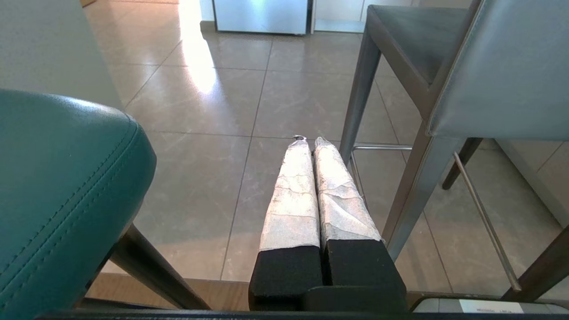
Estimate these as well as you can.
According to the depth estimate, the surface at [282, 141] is 117.4 centimetres from the camera.
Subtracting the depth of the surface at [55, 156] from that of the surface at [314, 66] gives 147.8 centimetres.
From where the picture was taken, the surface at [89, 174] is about 19.4 centimetres away.
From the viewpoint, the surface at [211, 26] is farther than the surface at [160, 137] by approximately 86.0 centimetres.
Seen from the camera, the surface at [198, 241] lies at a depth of 83.4 centimetres.
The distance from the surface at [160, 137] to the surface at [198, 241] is 53.0 centimetres.
